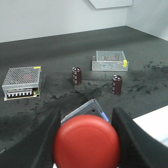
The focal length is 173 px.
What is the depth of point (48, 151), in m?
0.08
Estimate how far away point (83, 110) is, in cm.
15.7
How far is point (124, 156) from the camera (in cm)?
8.8
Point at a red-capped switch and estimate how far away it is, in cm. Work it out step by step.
Location: (87, 148)
Edges: (54, 141), (119, 141)
Size in the image = 119 − 54 = 65 px
Physical size ≈ 3.4 cm
Depth = focal length × physical size ÷ size in the image = 173 × 3.4 ÷ 65 = 9.0 cm
